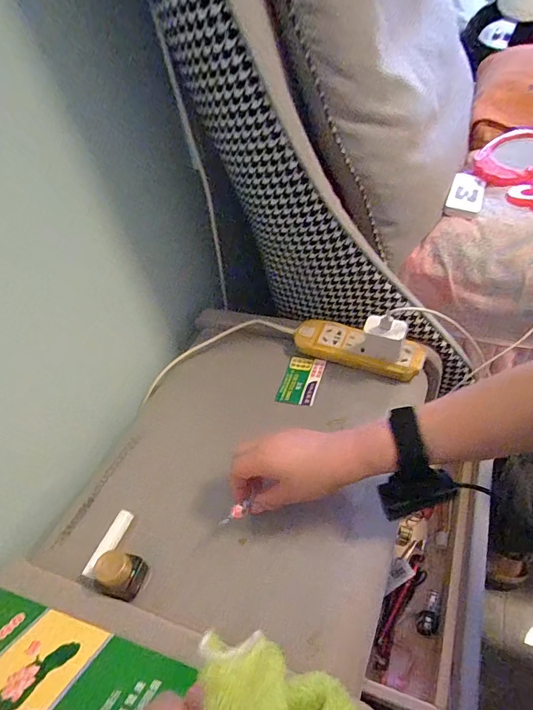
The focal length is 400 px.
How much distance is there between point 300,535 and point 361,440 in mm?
134

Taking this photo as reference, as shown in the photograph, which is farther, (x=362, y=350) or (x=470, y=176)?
(x=470, y=176)

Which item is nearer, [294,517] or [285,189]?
[294,517]

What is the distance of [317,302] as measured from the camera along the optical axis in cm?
61.0

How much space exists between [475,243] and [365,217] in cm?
19.3

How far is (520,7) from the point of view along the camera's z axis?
45.97 inches

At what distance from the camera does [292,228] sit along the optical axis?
531mm

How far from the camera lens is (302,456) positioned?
35.5cm

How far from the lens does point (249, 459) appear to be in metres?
0.38

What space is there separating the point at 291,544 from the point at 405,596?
0.22 m

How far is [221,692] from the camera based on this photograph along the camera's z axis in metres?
0.17

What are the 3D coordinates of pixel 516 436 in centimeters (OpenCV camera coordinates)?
(21.6, 7.1, 32.1)

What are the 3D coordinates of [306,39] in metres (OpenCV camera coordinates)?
(0.047, -0.335, 0.486)

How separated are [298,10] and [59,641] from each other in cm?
68.1

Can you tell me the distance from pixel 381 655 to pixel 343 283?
47.6cm

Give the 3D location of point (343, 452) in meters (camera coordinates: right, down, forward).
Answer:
(0.070, 0.088, 0.344)

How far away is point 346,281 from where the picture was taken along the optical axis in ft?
1.80

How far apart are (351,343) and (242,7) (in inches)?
15.17

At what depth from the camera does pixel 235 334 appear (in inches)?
25.11

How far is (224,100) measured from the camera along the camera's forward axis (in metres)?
0.46

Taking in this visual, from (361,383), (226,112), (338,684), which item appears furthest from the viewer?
(361,383)

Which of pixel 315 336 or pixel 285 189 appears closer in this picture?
pixel 285 189

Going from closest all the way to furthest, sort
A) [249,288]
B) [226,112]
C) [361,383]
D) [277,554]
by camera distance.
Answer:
1. [277,554]
2. [226,112]
3. [361,383]
4. [249,288]
